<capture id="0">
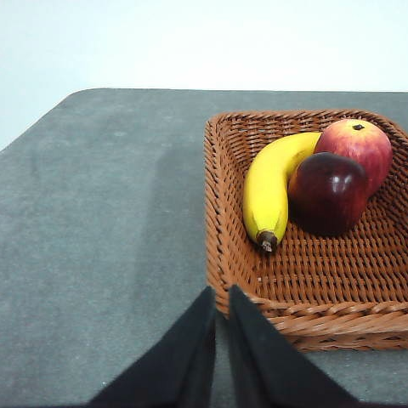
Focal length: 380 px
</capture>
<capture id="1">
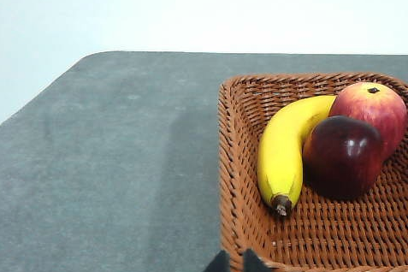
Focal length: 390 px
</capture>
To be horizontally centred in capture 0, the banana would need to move left.
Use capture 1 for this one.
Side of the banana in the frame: right.
